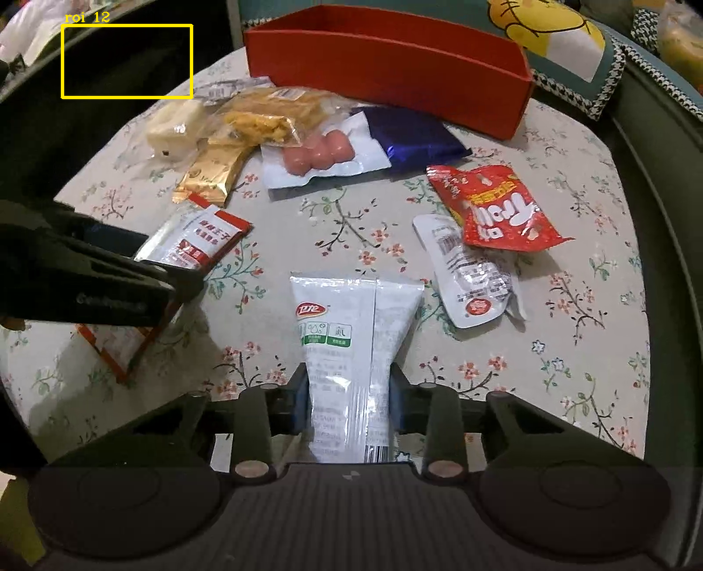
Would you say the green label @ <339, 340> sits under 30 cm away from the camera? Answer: Yes
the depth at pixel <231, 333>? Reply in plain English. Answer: The scene depth at pixel <231, 333> is 18 cm.
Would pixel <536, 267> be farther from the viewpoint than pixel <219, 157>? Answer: No
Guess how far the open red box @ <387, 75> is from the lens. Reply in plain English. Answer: The camera is separated from the open red box @ <387, 75> by 25 cm.
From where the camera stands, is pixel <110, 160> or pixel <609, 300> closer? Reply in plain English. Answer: Between pixel <609, 300> and pixel <110, 160>, the nearer to the camera turns out to be pixel <609, 300>.
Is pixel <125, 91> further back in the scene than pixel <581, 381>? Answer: Yes
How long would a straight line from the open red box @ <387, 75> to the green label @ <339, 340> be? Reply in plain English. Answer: As the crow flies, the open red box @ <387, 75> to the green label @ <339, 340> is 25 cm.
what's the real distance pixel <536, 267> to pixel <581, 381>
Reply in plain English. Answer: Measured in 3D, the distance from pixel <536, 267> to pixel <581, 381> is 8 cm.
